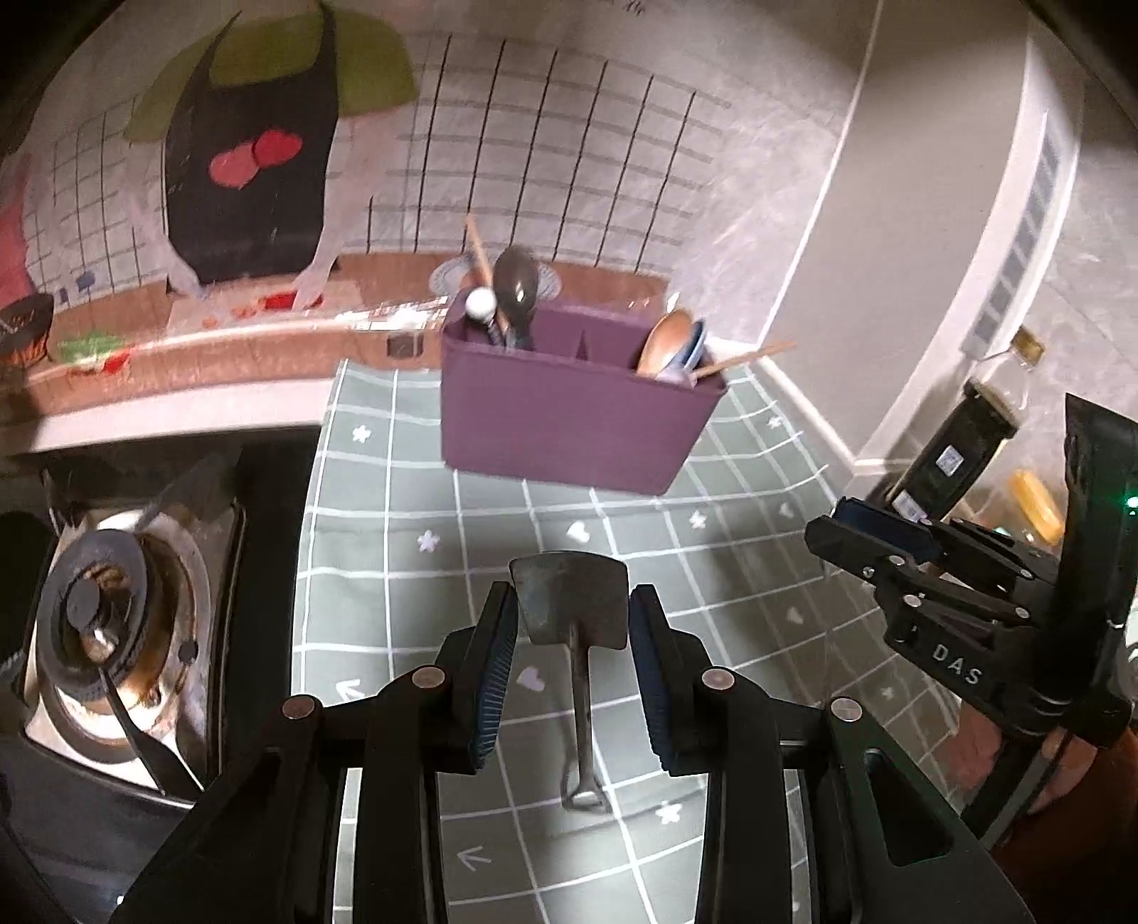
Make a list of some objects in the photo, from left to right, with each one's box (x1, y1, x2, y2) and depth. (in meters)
1. purple plastic utensil holder: [441, 293, 726, 495]; 0.278 m
2. black spoon: [493, 245, 539, 350]; 0.278 m
3. wooden spoon: [635, 308, 693, 377]; 0.290 m

